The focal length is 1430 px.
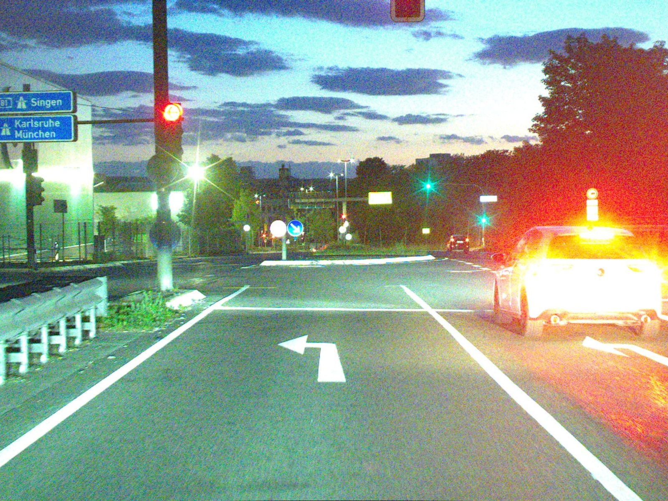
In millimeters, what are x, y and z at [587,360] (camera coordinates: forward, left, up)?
(15706, -2780, -1193)

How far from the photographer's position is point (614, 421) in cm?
1079

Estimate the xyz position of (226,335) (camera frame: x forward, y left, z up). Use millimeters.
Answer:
(18417, 1385, -1083)

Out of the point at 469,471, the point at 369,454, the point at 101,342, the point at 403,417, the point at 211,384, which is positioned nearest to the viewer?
the point at 469,471

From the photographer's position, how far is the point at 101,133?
179 ft

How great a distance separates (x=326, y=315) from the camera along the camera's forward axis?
74.6 ft

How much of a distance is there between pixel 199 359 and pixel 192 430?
16.6 feet

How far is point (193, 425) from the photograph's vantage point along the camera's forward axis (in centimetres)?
1059

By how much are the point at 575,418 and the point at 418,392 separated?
6.71 feet

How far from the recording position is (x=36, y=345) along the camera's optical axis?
15460 mm

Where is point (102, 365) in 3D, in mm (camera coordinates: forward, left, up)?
(14734, 2378, -1172)

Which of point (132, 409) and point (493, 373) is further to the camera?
point (493, 373)

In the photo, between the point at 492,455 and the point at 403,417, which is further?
the point at 403,417

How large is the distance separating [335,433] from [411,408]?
159cm

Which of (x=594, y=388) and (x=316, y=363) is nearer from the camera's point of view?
(x=594, y=388)

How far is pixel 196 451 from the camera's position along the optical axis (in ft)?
30.7

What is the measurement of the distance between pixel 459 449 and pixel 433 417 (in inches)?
56.9

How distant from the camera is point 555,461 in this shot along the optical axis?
9.05 metres

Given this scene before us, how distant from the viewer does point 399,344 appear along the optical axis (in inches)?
684

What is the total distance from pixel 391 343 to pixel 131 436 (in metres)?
7.82

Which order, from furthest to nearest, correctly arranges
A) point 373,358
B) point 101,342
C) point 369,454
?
point 101,342 → point 373,358 → point 369,454

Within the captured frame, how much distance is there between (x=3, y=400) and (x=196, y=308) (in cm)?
1145

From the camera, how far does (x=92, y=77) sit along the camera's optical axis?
54045 millimetres
